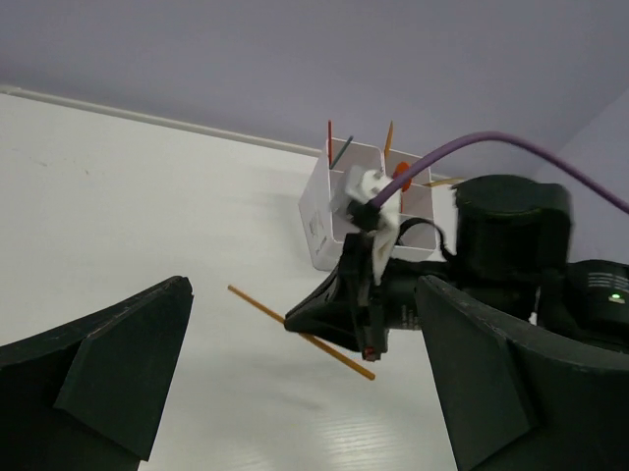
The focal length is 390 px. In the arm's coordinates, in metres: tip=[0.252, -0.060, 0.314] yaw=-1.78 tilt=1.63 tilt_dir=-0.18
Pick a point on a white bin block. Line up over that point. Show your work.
White bin block: at (320, 217)
Spot straight below the gripper: (190, 464)
Error right in the picture ≈ 0.107 m
Error up in the picture ≈ 0.310 m
Picture right, in the arm's axes = (cos(yaw), sin(yaw)) = (cos(-1.78), sin(-1.78)) = (-0.208, -0.978)
Picture up, in the arm's axes = (-sin(yaw), cos(yaw)) = (0.978, -0.208)
Move = error right · picture right + error up · picture up = 0.107 · (-0.208, -0.978) + 0.310 · (0.978, -0.208) = (0.281, -0.169) m
Target = tip + move = (0.252, -0.060) + (0.281, -0.169) = (0.533, -0.229) m
Length of the move = √(0.281² + (-0.169)²) = 0.328 m
Lined up before moving (within 0.02 m)? 0.328 ≥ 0.02, so no
